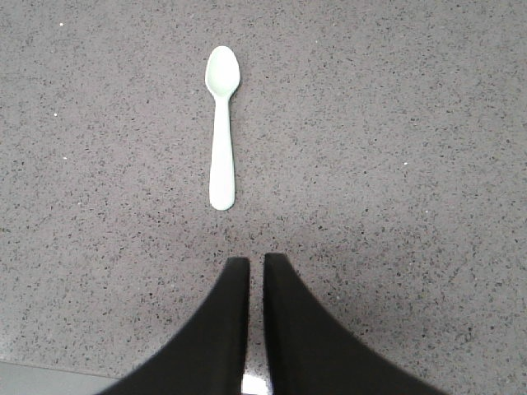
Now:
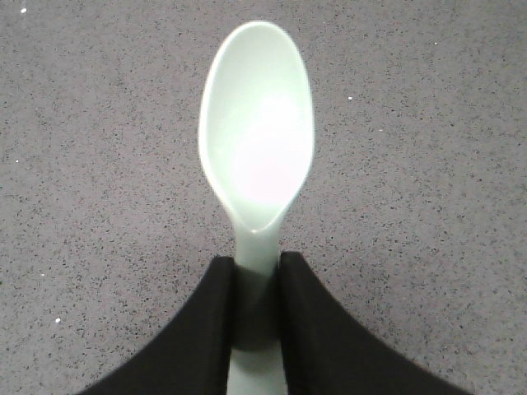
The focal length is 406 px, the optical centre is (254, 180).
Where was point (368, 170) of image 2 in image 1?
[423, 71]
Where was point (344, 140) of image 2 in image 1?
[398, 37]
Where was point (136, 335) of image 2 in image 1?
[159, 223]
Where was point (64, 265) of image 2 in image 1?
[88, 151]
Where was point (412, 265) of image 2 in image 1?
[464, 173]
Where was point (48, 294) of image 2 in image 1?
[71, 178]
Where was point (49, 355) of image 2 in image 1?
[70, 236]
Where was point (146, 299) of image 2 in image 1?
[171, 189]
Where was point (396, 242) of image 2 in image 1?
[448, 148]
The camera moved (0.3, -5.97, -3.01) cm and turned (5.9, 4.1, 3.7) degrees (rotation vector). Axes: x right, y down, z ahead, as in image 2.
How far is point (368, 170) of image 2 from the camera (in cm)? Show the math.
Match in image 1: (423, 71)
Lens distortion: small
Without the rotation = (423, 71) rotated by (-5.9, -4.1, -3.7) degrees = (381, 108)
Shift in y = 108 − 170 = -62 px
Pixels from centre = 108 − 180 = -72 px
Depth = (focal length × move down − pixels from centre × move ahead) / shift = (406 × (-5.97) − (-72) × (-3.01)) / (-62) = (-2423.82 − 216.72) / (-62) = -2640.54 / (-62) = 42.6 cm
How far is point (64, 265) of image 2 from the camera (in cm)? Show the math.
Match in image 1: (88, 151)
Lens distortion: small
Without the rotation = (88, 151) rotated by (-5.9, -4.1, -3.7) degrees = (53, 205)
Shift in y = 205 − 265 = -60 px
Pixels from centre = 205 − 180 = 25 px
Depth = (focal length × move down − pixels from centre × move ahead) / shift = (406 × (-5.97) − 25 × (-3.01)) / (-60) = (-2423.82 − (-75.25)) / (-60) = -2348.57 / (-60) = 39.1 cm
